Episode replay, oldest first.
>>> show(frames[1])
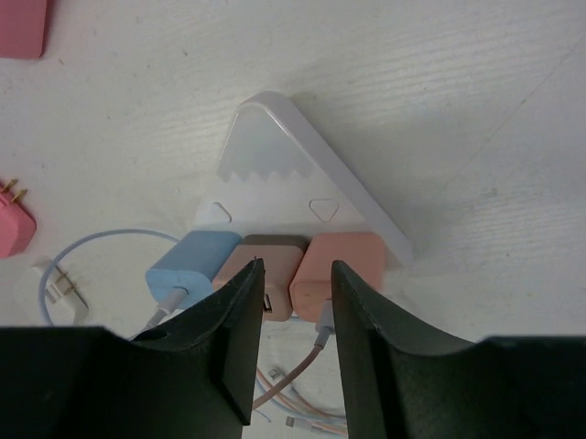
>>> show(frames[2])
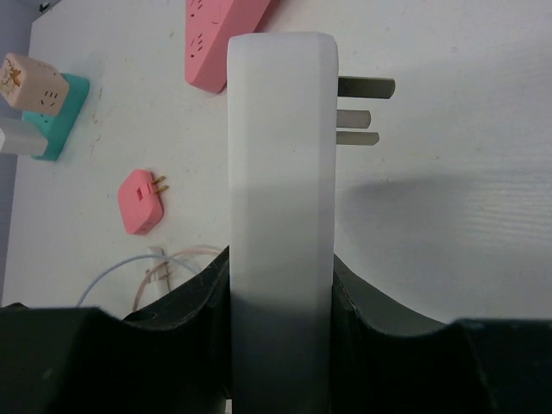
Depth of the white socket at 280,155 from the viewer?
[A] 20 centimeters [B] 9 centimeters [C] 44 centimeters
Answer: [B] 9 centimeters
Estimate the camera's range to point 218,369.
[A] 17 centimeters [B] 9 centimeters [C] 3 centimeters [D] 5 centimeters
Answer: [B] 9 centimeters
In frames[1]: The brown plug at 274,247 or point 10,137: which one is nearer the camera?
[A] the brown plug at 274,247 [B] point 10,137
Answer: [A] the brown plug at 274,247
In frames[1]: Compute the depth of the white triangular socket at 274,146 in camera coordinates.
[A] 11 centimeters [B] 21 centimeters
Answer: [B] 21 centimeters
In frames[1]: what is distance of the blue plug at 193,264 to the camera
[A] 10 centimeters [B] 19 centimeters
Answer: [B] 19 centimeters
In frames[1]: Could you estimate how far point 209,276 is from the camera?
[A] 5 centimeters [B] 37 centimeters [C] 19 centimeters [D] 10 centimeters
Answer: [C] 19 centimeters
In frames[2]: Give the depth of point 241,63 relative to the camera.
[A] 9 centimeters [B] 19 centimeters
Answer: [A] 9 centimeters
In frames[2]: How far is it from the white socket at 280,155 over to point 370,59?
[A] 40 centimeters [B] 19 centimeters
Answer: [B] 19 centimeters
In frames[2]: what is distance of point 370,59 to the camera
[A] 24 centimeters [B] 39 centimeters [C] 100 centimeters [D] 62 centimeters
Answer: [A] 24 centimeters
